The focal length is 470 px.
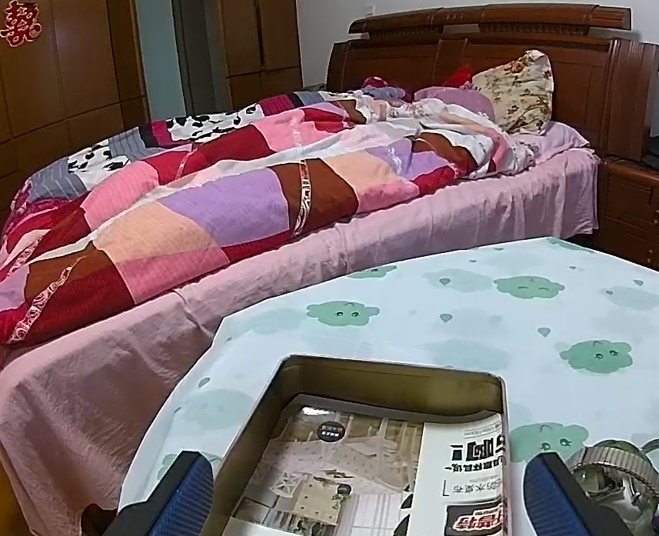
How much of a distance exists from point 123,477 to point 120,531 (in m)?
0.89

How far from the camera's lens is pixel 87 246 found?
0.90m

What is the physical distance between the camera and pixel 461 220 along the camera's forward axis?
1190 millimetres

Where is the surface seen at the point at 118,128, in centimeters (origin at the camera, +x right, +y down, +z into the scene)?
(-146.6, -100.6, 297.8)

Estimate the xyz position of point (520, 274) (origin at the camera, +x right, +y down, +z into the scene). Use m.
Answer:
(0.202, 0.004, 0.476)

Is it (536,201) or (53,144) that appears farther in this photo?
(53,144)

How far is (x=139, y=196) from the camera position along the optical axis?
108.2 cm

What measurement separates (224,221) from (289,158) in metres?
0.34

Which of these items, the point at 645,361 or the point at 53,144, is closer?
the point at 645,361

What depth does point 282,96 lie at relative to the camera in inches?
93.74

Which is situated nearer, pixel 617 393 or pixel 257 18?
pixel 617 393

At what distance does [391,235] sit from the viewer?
1087mm

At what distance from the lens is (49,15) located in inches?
94.44

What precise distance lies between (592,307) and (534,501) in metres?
0.37

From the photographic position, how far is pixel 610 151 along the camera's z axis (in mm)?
1551

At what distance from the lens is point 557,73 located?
1.66m

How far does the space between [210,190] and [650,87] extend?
5.234 feet

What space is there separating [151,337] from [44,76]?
2.74m

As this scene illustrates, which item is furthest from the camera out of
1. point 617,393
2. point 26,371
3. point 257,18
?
point 257,18

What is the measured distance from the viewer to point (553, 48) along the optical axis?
165.5 centimetres

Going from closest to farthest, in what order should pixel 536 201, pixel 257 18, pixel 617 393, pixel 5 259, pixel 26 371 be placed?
1. pixel 617 393
2. pixel 26 371
3. pixel 5 259
4. pixel 536 201
5. pixel 257 18

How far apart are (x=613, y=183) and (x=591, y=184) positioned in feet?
0.29

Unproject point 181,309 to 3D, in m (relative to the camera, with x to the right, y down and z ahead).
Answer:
(-0.274, 0.071, 0.843)
